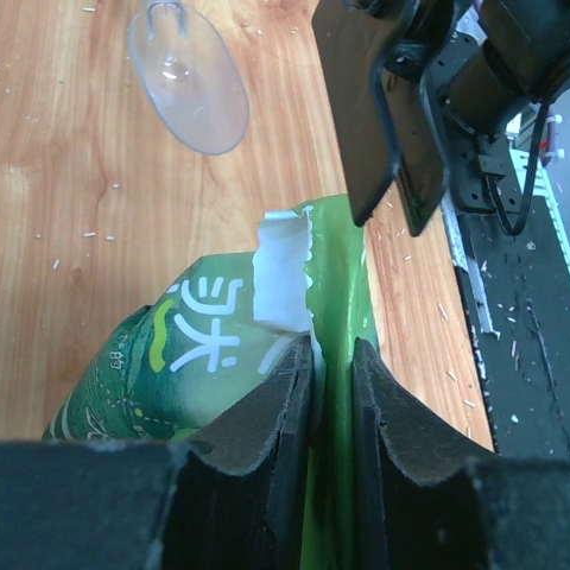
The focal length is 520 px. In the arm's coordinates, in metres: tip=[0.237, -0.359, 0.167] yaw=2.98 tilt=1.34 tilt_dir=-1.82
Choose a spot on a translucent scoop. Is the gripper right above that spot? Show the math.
Translucent scoop: at (184, 65)
Spot straight below the gripper: (331, 350)
Offset right in the picture ≈ -0.059 m
Offset up in the picture ≈ 0.250 m
Picture right, in the arm's axes = (cos(yaw), sin(yaw)) = (cos(2.98), sin(2.98)) = (-0.987, 0.161)
Picture up, in the arm's axes = (-sin(yaw), cos(yaw)) = (-0.161, -0.987)
Move = offset right * picture right + offset up * picture up = -0.059 * (-0.987, 0.161) + 0.250 * (-0.161, -0.987) = (0.018, -0.256) m
Target = tip + move = (0.237, -0.359) + (0.018, -0.256) = (0.255, -0.615) m
Distance to move = sqrt(0.018^2 + (-0.256)^2) = 0.257 m
Lined up (within 0.02 m)? 0.257 >= 0.02, so no
